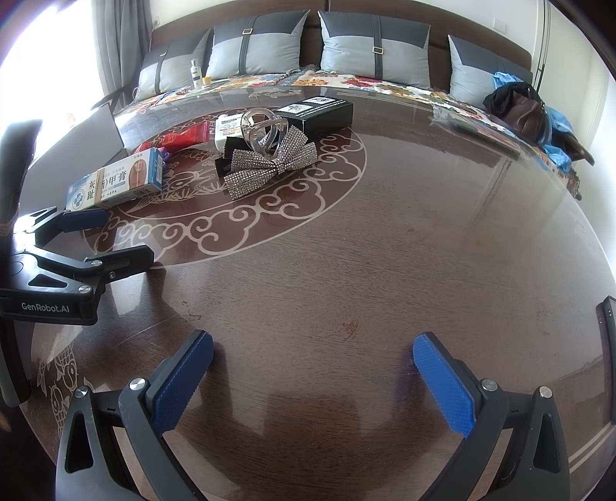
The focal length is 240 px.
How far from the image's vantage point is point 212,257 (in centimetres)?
14.5

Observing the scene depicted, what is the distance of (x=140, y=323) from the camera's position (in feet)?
0.380

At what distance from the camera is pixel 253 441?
0.277ft

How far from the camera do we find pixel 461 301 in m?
0.126

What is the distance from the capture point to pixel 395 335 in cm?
11.6

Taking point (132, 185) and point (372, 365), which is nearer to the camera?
point (372, 365)

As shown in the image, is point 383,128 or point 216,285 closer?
point 216,285

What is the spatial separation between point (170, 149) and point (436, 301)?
1.012 ft

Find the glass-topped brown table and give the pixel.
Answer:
(385, 251)

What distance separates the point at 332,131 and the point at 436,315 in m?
0.229

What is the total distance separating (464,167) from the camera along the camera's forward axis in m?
0.227

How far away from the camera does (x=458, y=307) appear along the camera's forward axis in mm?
124

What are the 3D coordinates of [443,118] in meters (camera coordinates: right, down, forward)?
(0.239, -0.265, 0.323)

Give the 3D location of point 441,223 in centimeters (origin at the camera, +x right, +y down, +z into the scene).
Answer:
(10.2, -3.2, 16.5)

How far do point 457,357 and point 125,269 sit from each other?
20.4cm

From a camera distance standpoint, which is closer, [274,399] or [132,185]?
[274,399]

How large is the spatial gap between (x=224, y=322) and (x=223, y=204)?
0.100 meters

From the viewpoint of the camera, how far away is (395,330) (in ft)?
0.385
